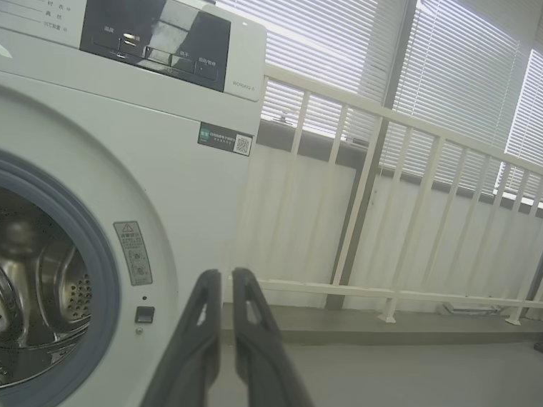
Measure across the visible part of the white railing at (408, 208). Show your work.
True span ≈ 92.9 cm
Endpoints: (378, 303), (436, 125)
Span in the image = √((436 - 378)² + (303 - 125)²) = 187 px
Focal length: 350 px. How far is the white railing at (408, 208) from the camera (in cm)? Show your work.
Depth = focal length × true span / span in the image = 350 × 92.9 / 187 = 173.9 cm
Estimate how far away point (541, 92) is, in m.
2.04
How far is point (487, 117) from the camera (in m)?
1.94
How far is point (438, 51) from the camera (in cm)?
171.6
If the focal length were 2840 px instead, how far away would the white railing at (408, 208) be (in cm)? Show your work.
Depth = focal length × true span / span in the image = 2840 × 92.9 / 187 = 1410.9 cm
